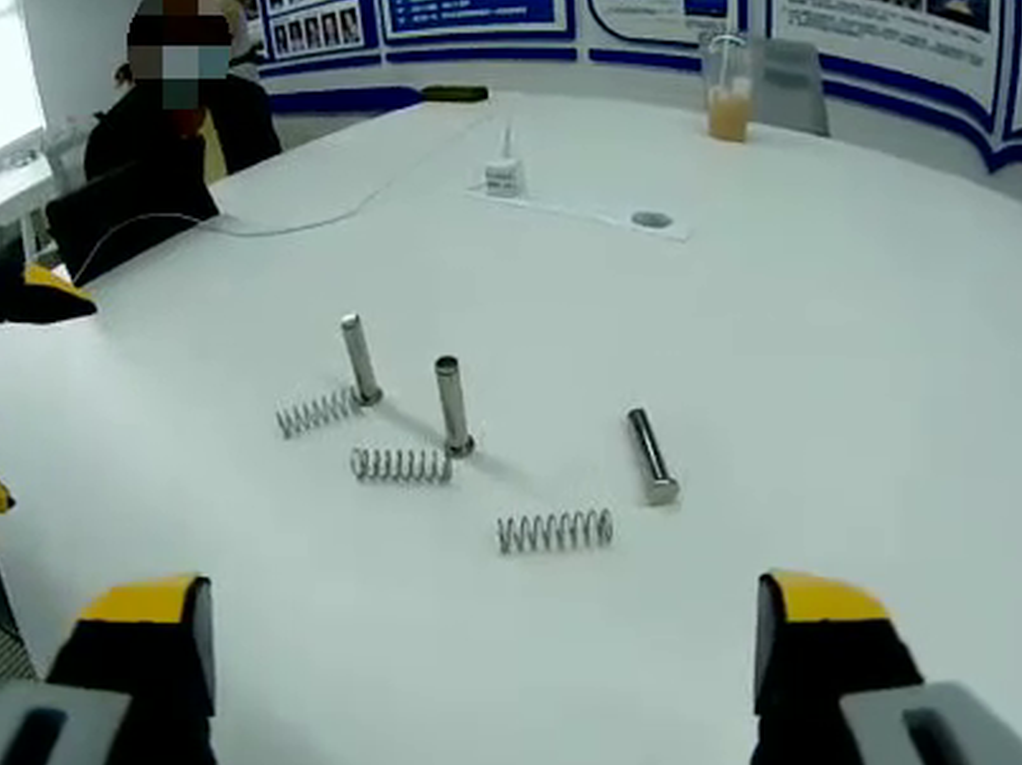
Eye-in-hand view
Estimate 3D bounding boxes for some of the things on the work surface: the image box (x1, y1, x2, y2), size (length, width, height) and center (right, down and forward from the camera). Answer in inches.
metal pin: [435, 356, 475, 457]; [0.5, 0.5, 2.2]; [-1.1, 0.6, 10.6] in

